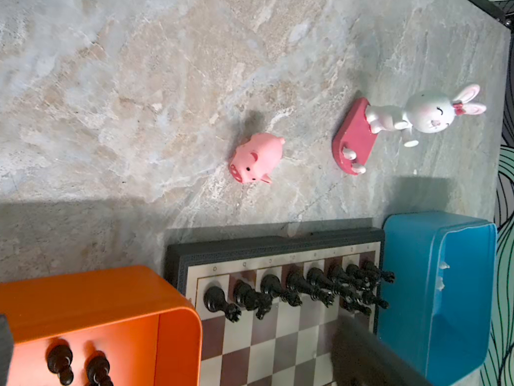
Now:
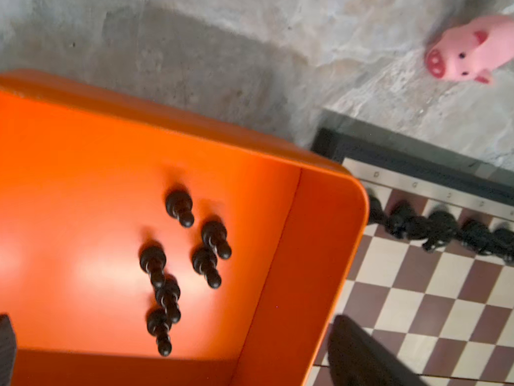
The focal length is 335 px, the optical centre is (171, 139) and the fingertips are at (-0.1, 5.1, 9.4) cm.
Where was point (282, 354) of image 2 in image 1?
out of view
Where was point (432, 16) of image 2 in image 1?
[225, 140]
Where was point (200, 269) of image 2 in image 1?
out of view
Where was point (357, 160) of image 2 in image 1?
[198, 265]
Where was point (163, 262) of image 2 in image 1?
out of view
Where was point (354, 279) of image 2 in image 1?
[221, 353]
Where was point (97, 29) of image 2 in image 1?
out of view
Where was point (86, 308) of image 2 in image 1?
out of view
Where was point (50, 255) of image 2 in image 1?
out of view
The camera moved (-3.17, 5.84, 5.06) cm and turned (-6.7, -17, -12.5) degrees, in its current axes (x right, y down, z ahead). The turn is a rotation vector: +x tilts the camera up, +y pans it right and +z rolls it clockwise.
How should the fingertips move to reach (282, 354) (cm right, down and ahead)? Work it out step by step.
Match in image 1: out of view, so can't triangulate
Estimated depth ≈ 18.9 cm
Right of the camera ≈ 6.3 cm
Down from the camera ≈ 11.3 cm
From the fingertips = (right, down, depth) − fingertips = (6.3, 11.3, 18.9) − (-0.1, 5.1, 9.4) = (6.4, 6.2, 9.5) cm
Would the fingertips close on that exact spot? no
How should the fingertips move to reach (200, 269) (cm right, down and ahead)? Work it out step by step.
Match in image 1: out of view, so can't triangulate
Estimated depth ≈ 19.6 cm
Right of the camera ≈ 1.7 cm
Down from the camera ≈ 7.1 cm
From the fingertips = (right, down, depth) − fingertips = (1.7, 7.1, 19.6) − (-0.1, 5.1, 9.4) = (1.8, 2.0, 10.2) cm
Would the fingertips close on that exact spot? no
